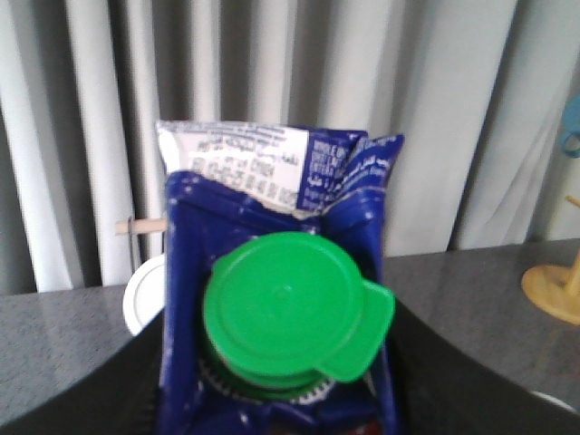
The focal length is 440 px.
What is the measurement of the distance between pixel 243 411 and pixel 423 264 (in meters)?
0.691

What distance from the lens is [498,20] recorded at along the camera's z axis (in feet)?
1.875

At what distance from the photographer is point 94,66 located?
0.500 metres

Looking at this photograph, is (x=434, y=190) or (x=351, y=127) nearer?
(x=351, y=127)

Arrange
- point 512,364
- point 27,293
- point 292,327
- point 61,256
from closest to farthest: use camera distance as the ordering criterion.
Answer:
1. point 292,327
2. point 512,364
3. point 61,256
4. point 27,293

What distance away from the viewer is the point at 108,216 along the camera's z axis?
1.940 ft

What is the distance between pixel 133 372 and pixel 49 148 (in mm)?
543

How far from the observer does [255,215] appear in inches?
3.62

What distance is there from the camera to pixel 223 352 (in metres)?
0.076

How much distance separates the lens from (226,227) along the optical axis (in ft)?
0.294

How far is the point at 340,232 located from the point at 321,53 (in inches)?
20.98

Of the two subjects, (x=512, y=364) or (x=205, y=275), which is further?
(x=512, y=364)

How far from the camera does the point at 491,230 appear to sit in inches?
30.56

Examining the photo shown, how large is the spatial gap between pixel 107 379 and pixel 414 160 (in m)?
0.653

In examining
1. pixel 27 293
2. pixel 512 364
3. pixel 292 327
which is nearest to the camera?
pixel 292 327

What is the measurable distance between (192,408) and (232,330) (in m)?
0.019

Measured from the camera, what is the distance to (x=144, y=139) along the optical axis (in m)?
0.550

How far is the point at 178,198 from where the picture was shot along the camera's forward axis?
0.272ft

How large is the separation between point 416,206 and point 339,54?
0.285 meters

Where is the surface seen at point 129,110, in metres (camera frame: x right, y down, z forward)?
(-0.197, -0.107, 0.546)

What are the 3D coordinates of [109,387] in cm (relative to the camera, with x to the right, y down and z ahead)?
(-2.9, 3.0, 7.1)

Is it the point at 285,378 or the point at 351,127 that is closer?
the point at 285,378

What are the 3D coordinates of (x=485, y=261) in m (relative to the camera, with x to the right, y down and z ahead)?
(0.324, 0.106, 0.744)
